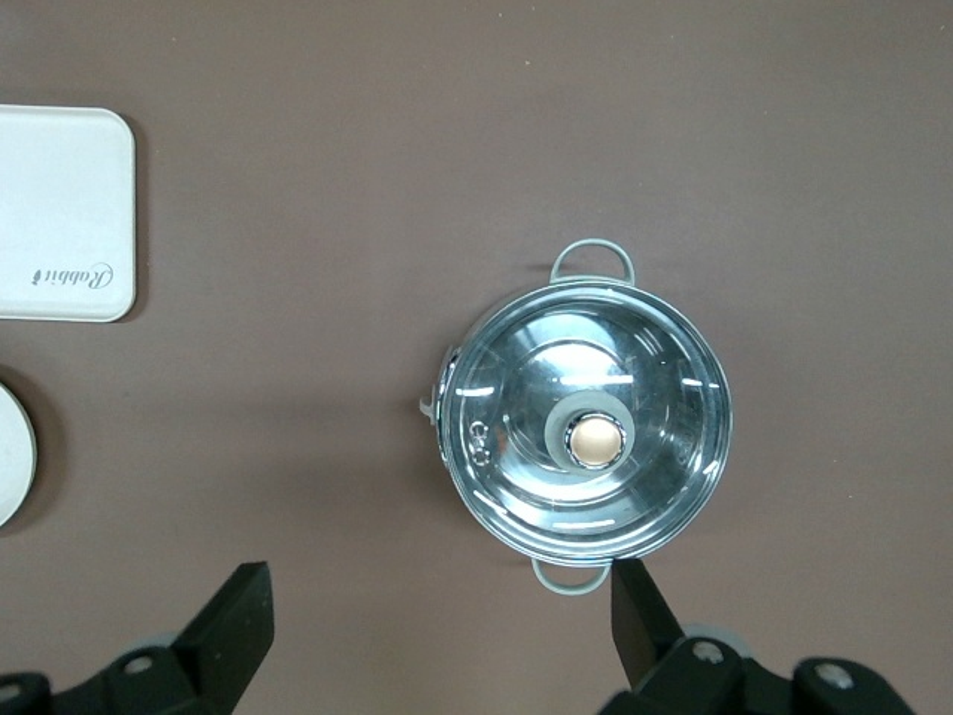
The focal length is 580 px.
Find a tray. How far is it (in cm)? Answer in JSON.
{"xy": [63, 213], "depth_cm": 60.2}
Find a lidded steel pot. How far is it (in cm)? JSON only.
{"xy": [582, 423], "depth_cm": 43.0}
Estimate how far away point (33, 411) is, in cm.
62.4
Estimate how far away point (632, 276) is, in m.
0.479
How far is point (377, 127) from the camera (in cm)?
59.2
